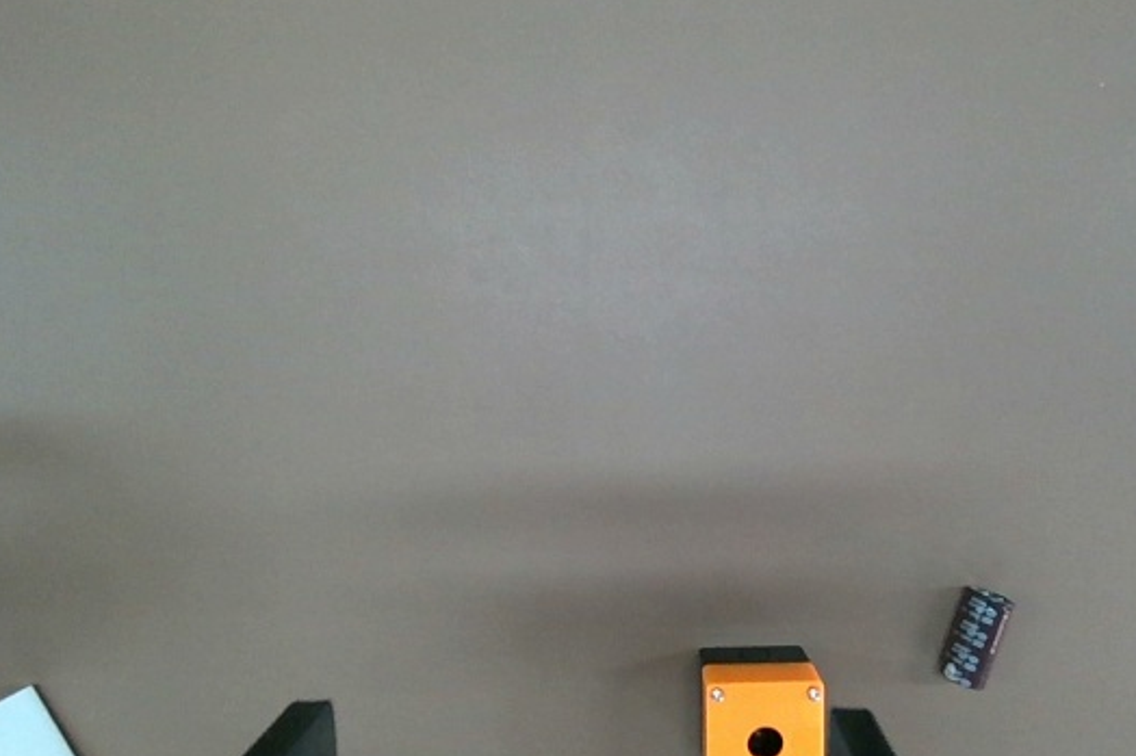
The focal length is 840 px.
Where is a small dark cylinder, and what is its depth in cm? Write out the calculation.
Location: (980, 640)
Opposite edges: (958, 683), (989, 591)
Span in pixels = √((989 - 958)² + (683 - 591)²) = 97 px
Physical span ≈ 6.4 cm
Depth = focal length × physical span / span in pixels = 840 × 6.4 / 97 = 55.4 cm
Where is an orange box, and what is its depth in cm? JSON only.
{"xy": [764, 728], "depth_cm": 52.8}
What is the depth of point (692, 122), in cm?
53.6
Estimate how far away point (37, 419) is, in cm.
55.0
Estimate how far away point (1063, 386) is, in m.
0.555
